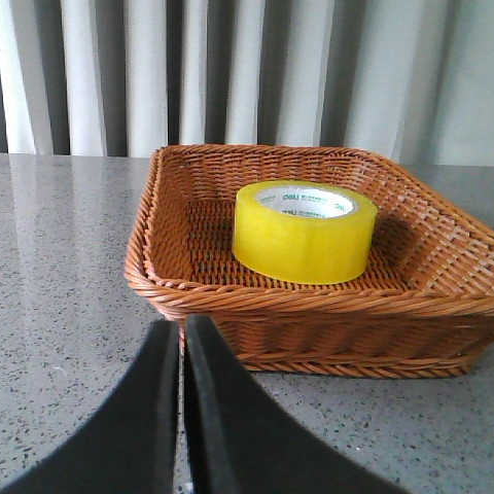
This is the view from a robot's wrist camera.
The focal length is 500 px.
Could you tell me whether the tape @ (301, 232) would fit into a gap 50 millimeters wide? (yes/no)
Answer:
No.
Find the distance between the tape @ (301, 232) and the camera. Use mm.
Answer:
365
